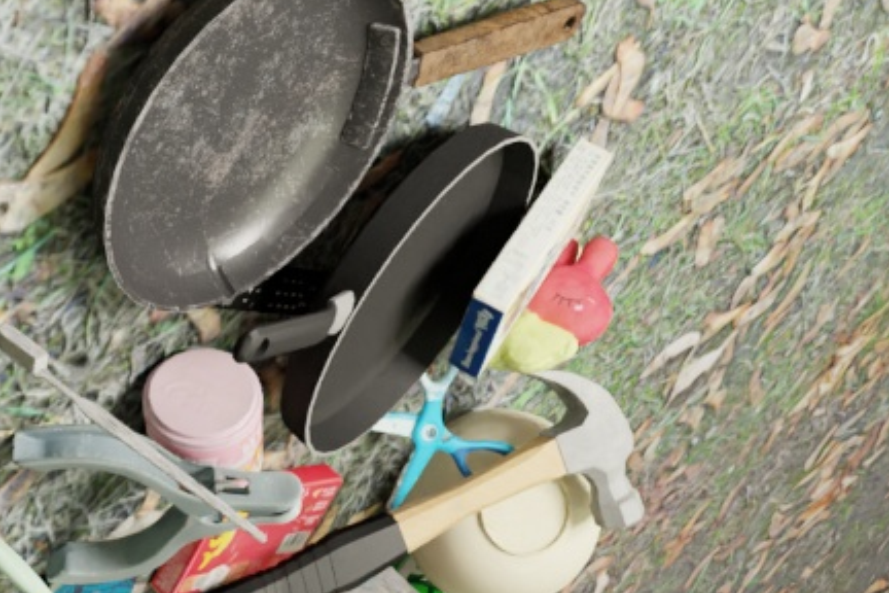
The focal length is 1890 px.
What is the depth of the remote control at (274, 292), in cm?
108.9
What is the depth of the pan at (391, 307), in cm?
107.8
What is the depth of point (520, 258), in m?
1.200
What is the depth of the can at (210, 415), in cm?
108.0
